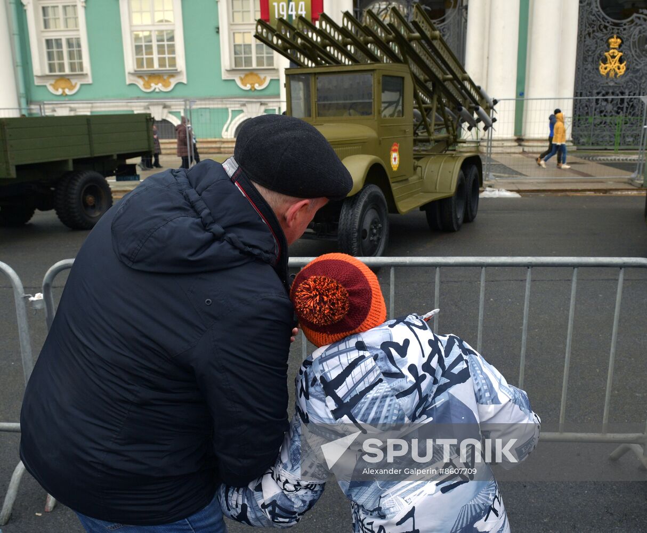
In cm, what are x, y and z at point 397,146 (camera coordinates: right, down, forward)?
(92, -148, 794)

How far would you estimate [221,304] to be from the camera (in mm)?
1272

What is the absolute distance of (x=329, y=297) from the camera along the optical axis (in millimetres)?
1360

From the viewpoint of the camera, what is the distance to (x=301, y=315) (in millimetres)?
1383

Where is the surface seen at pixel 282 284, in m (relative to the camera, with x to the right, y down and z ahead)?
(-0.09, 0.04, 1.39)

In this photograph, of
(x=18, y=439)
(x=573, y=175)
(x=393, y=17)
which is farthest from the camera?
(x=573, y=175)

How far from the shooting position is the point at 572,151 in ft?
60.2

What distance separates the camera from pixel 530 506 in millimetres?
2848

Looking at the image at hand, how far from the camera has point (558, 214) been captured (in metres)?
10.6

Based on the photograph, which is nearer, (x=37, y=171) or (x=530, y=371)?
(x=530, y=371)

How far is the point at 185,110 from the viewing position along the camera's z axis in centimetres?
1539

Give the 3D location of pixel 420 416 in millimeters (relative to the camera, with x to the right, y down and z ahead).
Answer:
(220, 341, 1459)

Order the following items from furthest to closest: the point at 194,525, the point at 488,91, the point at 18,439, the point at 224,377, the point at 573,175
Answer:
the point at 488,91, the point at 573,175, the point at 18,439, the point at 194,525, the point at 224,377

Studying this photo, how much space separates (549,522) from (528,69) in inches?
737

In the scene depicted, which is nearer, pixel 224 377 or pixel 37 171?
pixel 224 377

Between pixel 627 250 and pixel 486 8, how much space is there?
13.8m

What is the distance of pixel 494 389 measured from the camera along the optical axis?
1.53 meters

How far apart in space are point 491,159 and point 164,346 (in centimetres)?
1603

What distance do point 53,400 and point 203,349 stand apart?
0.40 meters

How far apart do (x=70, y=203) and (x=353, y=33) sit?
469 centimetres

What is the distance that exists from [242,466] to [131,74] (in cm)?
2215

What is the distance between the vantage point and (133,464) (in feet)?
4.50
